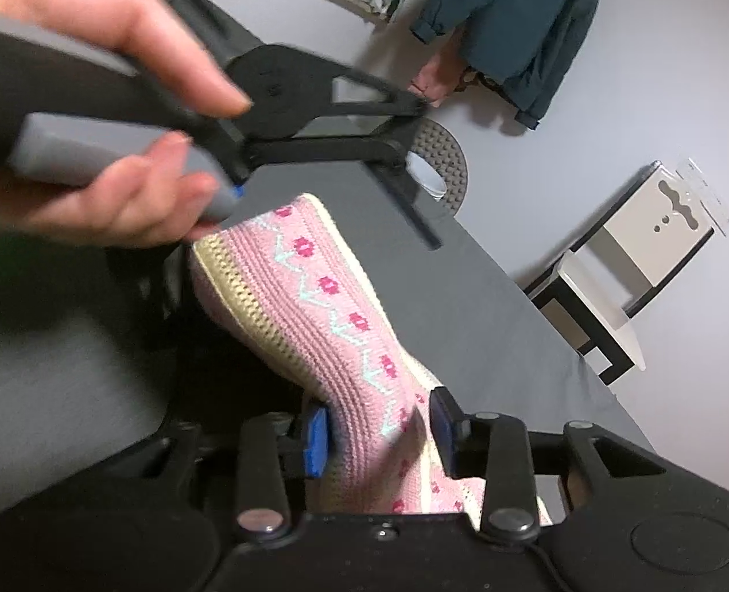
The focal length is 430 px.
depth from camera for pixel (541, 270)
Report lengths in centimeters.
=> About 166.1 cm
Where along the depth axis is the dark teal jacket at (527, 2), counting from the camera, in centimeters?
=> About 102.3 cm
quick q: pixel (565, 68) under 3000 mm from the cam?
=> Yes
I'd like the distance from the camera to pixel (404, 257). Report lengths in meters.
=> About 0.436 m
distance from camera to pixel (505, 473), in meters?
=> About 0.070 m
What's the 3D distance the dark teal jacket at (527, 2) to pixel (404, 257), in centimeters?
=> About 114.9 cm
